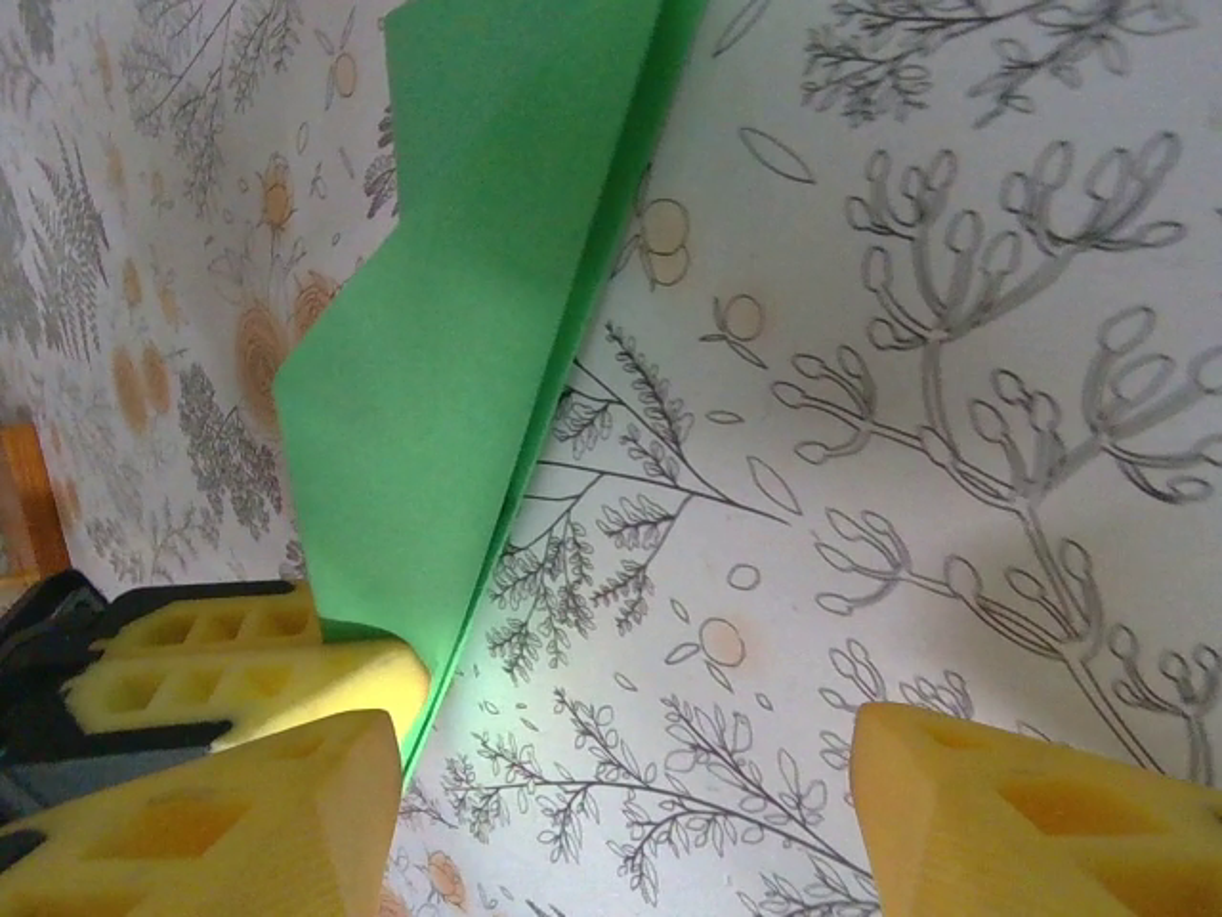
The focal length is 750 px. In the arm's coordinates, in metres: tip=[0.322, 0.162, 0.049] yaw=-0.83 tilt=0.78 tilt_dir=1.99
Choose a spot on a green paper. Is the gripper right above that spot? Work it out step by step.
Green paper: pixel (417, 392)
Going straight down, the gripper lands at: (781, 641)
Offset right in the picture ≈ -0.061 m
Offset up in the picture ≈ 0.038 m
Picture right, in the arm's axes = (cos(yaw), sin(yaw)) = (cos(-0.83), sin(-0.83)) = (0.675, -0.738)
Picture up, in the arm's axes = (-sin(yaw), cos(yaw)) = (0.738, 0.675)
Move = offset right * picture right + offset up * picture up = -0.061 * (0.675, -0.738) + 0.038 * (0.738, 0.675) = (-0.013, 0.071) m
New position = tip + move = (0.322, 0.162) + (-0.013, 0.071) = (0.309, 0.233) m
Length of the move = sqrt((-0.013)^2 + 0.071^2) = 0.072 m
Lined up (within 0.02 m)? 0.072 >= 0.02, so no
